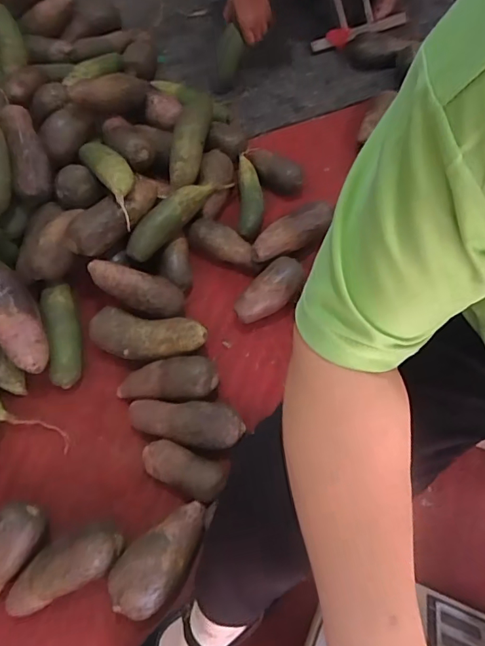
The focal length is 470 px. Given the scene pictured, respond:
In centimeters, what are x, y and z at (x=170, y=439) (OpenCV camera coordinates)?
(-10.9, 17.9, 73.7)

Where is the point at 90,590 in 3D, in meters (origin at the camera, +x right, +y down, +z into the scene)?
(-0.211, 0.375, 0.683)

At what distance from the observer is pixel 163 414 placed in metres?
0.736

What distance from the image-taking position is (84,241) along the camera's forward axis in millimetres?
768

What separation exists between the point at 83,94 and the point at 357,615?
0.912m

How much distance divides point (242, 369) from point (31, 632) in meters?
0.469

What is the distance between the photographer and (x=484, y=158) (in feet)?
0.630

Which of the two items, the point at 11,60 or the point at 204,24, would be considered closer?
the point at 11,60

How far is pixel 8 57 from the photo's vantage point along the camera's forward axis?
3.297 ft

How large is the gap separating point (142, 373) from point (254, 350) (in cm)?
19.2

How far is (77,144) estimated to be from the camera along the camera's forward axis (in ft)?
2.967

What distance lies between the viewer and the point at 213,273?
0.894 m

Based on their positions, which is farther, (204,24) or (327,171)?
(204,24)

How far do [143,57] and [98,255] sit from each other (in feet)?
1.959

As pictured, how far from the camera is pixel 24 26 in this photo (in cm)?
107.5

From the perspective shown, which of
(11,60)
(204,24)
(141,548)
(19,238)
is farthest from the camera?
(204,24)

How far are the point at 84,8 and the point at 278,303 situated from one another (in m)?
0.829

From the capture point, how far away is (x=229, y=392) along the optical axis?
793 millimetres

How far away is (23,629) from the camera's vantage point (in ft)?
2.211

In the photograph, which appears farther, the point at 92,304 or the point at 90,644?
the point at 92,304

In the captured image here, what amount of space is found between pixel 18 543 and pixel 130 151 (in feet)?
2.150

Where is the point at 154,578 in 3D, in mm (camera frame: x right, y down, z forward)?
(-115, 338, 639)

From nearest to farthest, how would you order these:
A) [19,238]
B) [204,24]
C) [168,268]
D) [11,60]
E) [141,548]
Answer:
[141,548]
[168,268]
[19,238]
[11,60]
[204,24]
